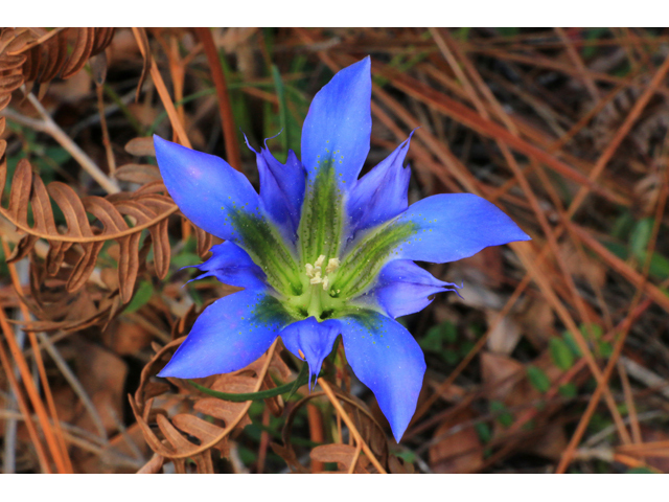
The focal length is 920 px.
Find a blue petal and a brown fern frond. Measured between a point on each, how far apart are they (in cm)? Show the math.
Blue petal: pixel (228, 336), depth ≈ 11.4 cm
Brown fern frond: pixel (211, 407), depth ≈ 13.0 cm
Difference across the image ≈ 1.2 cm
Depth difference = 13.0 − 11.4 = 1.6 cm
Straight-line distance = √(difference across the image² + depth difference²) = √(1.2² + 1.6²) = 2.0 cm
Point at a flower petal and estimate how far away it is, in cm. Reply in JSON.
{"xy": [424, 237], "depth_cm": 12.5}
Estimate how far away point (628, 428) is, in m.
0.191
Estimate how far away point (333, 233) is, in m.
0.134
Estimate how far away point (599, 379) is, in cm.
18.8
